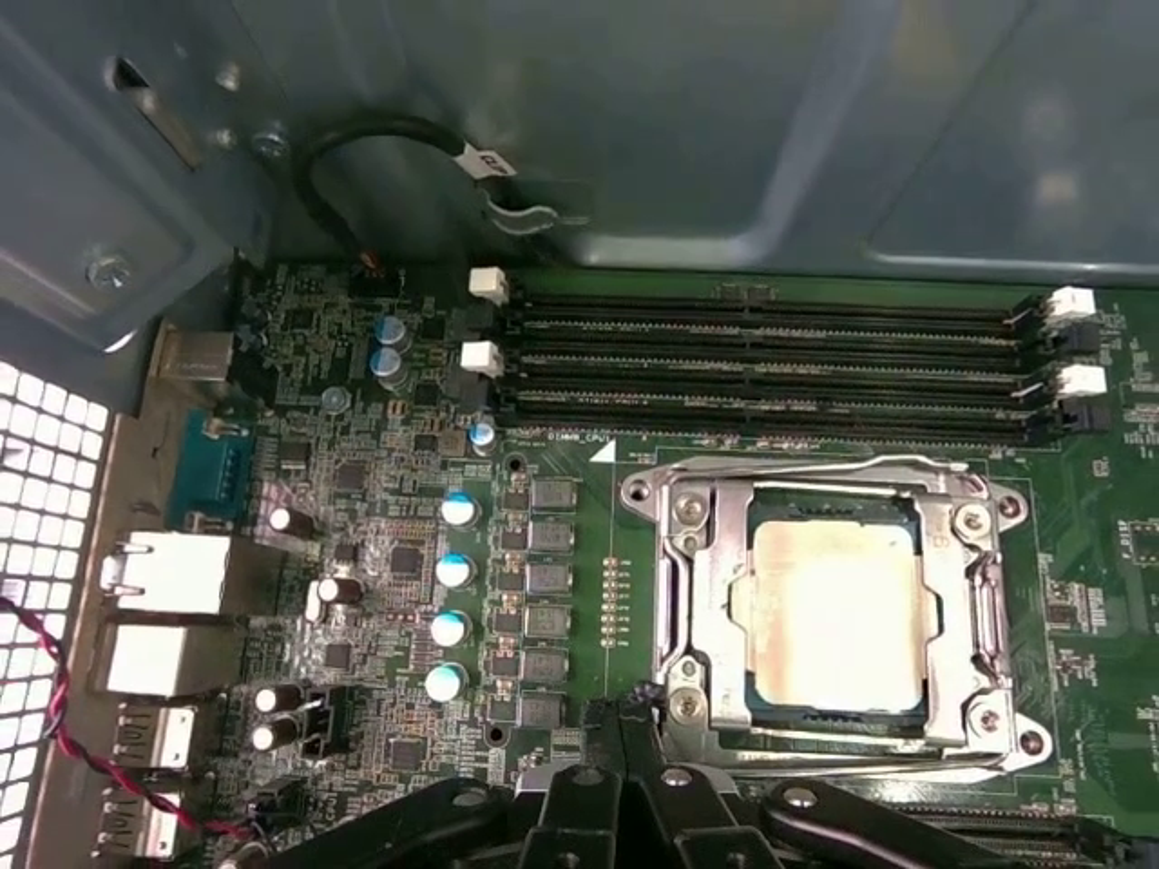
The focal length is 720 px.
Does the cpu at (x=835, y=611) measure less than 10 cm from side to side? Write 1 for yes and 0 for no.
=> 1
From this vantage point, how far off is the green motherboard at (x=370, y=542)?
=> Somewhere near 18.5 cm.
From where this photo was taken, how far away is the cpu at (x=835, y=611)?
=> Its depth is about 17.0 cm.
